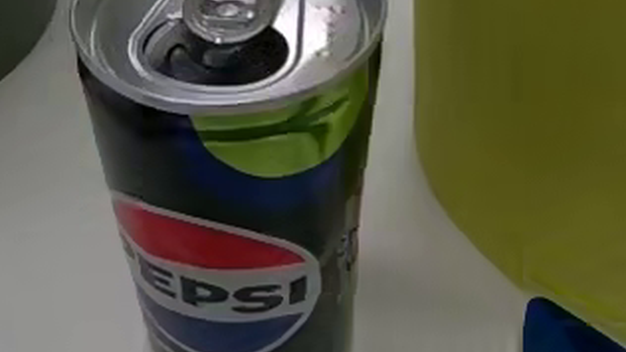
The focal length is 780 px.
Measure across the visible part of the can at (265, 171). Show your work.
Real size ≈ 4.5 cm
Opposite edges: (104, 171), (363, 171)
Apparent size = 363 - 104 = 259 px
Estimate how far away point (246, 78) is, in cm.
11.7
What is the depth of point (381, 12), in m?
0.124
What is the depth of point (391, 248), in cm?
21.5
